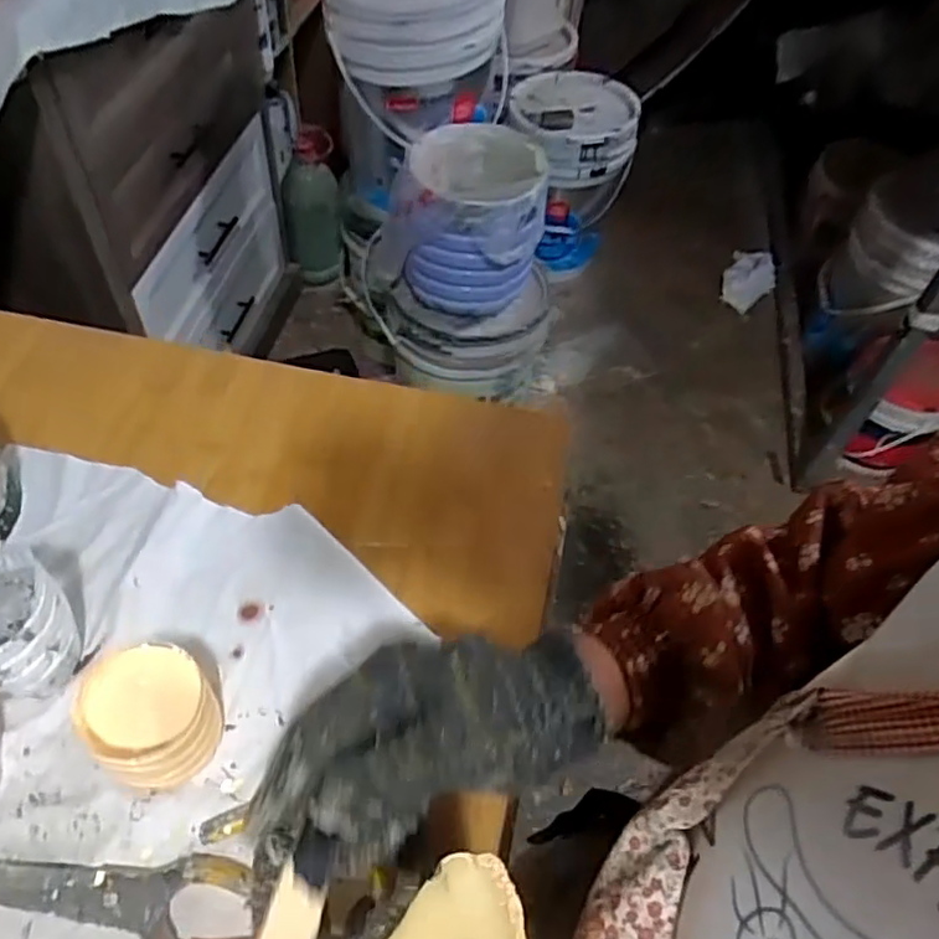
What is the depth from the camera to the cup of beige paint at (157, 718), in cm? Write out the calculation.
Edges: (71, 716), (224, 716)
Real span across the view ≈ 8.1 cm
Apparent span = 224 − 71 = 153 px
Focal length ≈ 730 px
Distance from the camera = focal length × real span ÷ apparent span = 730 × 8.1 ÷ 153 = 38.6 cm
